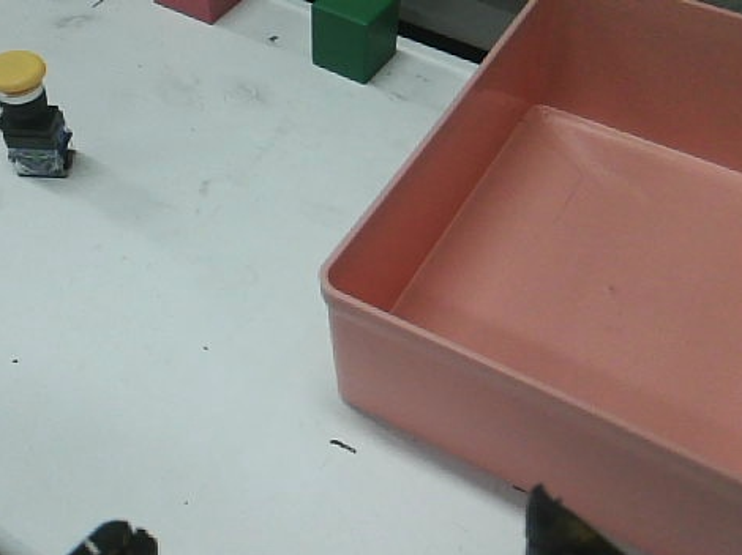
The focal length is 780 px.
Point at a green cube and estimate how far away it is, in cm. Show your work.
Pixel: (354, 32)
Edge pixels: (313, 41), (395, 41)
Apparent size = 395 - 313 = 82 px
Physical size ≈ 6.2 cm
Depth = focal length * physical size / apparent size = 780 * 6.2 / 82 = 59.0 cm
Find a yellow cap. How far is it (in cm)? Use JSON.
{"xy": [14, 71], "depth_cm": 47.3}
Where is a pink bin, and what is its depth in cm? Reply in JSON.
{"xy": [580, 298], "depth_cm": 47.1}
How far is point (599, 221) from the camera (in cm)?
50.9
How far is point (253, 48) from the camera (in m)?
0.617
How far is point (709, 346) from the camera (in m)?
0.454
